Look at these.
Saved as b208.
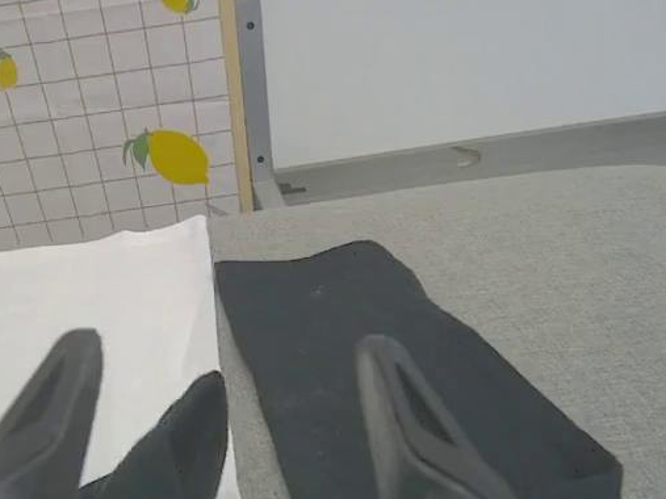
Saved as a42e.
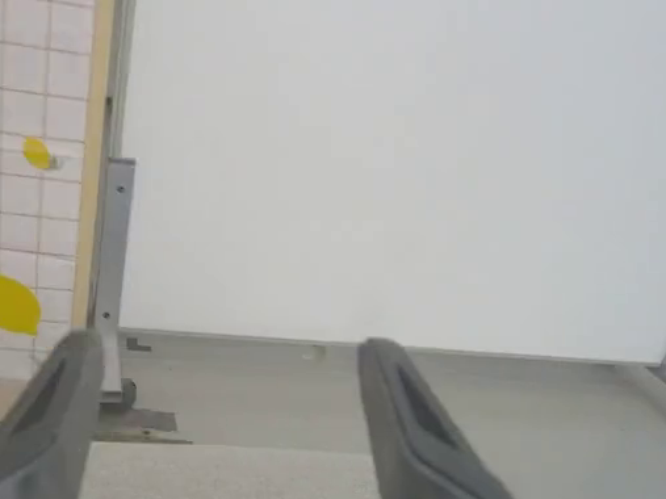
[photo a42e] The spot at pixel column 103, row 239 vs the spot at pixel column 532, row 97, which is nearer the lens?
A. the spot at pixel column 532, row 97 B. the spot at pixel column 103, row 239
B. the spot at pixel column 103, row 239
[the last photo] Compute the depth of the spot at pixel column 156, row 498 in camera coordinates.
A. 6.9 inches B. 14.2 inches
B. 14.2 inches
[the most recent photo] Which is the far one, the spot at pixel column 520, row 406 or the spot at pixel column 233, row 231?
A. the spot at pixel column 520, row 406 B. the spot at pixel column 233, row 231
A. the spot at pixel column 520, row 406
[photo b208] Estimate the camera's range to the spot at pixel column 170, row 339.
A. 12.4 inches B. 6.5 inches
A. 12.4 inches
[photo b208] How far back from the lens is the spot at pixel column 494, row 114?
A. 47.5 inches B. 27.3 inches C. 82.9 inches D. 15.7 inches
A. 47.5 inches
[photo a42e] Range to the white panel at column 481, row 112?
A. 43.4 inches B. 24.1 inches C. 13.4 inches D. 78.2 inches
A. 43.4 inches
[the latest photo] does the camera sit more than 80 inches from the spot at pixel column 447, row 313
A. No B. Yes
A. No
